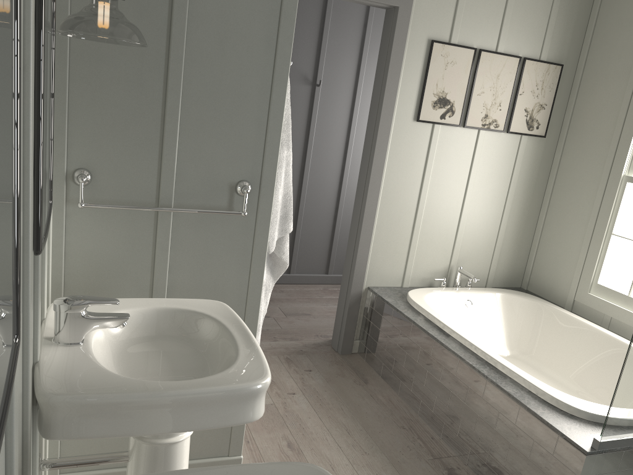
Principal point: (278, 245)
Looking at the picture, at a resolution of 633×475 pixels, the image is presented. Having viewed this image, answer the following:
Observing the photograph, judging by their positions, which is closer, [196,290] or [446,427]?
[196,290]

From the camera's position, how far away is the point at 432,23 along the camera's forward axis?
3.12 metres

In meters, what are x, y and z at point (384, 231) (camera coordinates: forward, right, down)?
(3.41, 0.66, -0.09)

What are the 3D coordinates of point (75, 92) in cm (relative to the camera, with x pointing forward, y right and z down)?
(170, -63, -48)

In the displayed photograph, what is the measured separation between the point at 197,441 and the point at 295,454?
20.4 inches

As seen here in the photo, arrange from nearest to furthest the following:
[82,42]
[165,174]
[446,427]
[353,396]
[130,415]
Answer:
1. [130,415]
2. [82,42]
3. [165,174]
4. [446,427]
5. [353,396]

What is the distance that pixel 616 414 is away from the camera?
6.33 ft

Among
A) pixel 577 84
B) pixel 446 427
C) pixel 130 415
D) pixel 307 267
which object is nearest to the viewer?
pixel 130 415

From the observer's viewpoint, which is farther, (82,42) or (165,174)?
(165,174)

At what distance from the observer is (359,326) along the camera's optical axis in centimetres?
356

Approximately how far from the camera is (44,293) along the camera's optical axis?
1452 millimetres

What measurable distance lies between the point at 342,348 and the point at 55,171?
231 centimetres

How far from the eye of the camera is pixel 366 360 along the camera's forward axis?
3.48 metres

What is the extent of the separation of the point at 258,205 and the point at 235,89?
0.41 meters

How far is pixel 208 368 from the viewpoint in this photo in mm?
1483

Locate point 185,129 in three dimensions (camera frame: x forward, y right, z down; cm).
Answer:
(184, -31, -39)

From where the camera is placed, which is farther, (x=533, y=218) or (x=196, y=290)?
(x=533, y=218)

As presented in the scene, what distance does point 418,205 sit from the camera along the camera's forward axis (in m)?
3.43

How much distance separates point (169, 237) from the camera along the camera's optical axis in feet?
6.28

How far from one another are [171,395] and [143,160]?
2.95 feet

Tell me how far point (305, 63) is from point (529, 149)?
1782 millimetres

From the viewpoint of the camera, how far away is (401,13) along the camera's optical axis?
302cm

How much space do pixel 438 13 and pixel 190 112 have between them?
1971 mm
